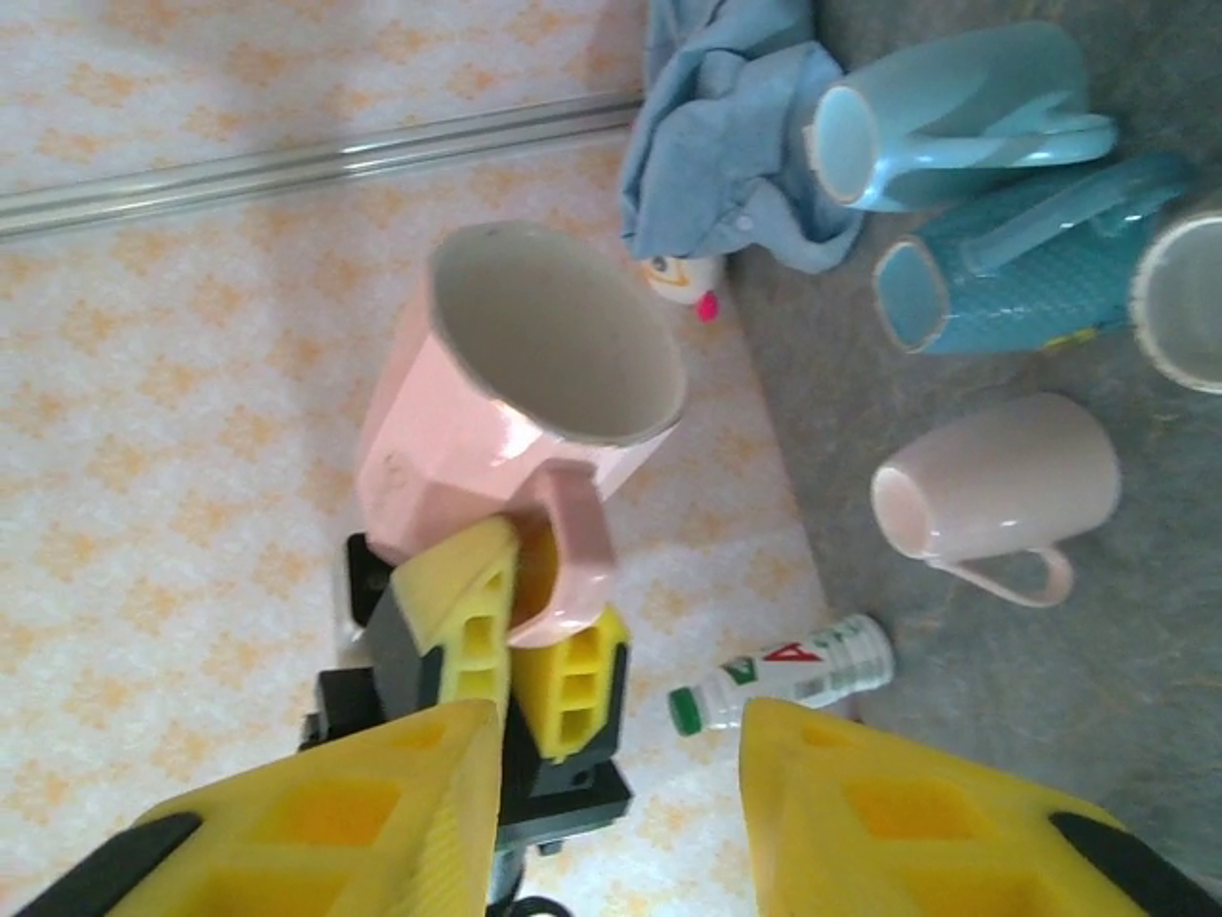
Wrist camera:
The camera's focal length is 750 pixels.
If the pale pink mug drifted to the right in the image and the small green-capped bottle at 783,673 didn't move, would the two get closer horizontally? No.
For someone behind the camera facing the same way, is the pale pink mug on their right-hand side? Yes.
